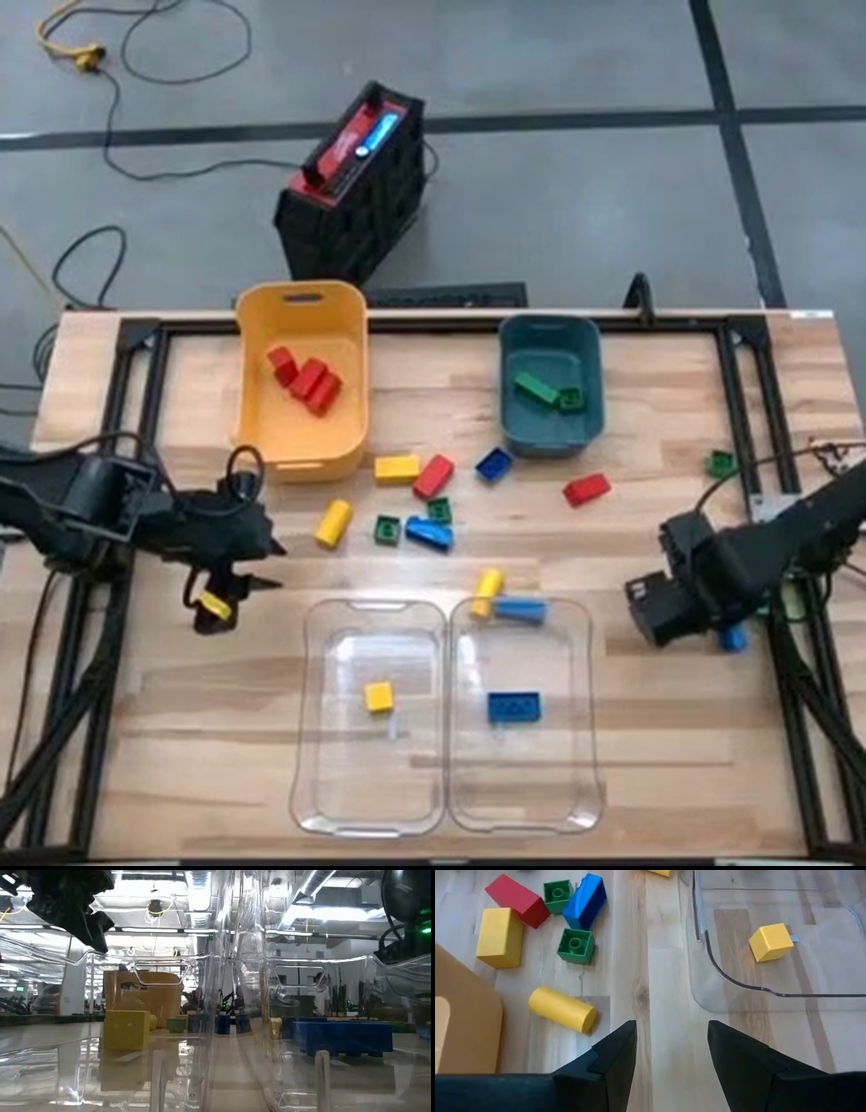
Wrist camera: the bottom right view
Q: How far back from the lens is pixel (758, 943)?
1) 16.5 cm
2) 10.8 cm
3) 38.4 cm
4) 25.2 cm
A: 4
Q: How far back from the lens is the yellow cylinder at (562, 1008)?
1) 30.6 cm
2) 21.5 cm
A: 2
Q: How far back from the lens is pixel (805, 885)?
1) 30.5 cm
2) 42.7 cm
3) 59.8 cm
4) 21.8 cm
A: 1
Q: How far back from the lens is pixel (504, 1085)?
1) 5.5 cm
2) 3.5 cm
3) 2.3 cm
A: 2
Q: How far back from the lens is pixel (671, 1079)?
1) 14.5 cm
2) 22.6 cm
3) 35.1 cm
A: 2
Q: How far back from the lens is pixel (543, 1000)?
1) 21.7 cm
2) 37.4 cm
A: 1
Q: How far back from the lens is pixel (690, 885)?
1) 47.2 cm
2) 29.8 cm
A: 2
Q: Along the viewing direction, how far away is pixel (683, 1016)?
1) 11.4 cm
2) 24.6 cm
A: 2
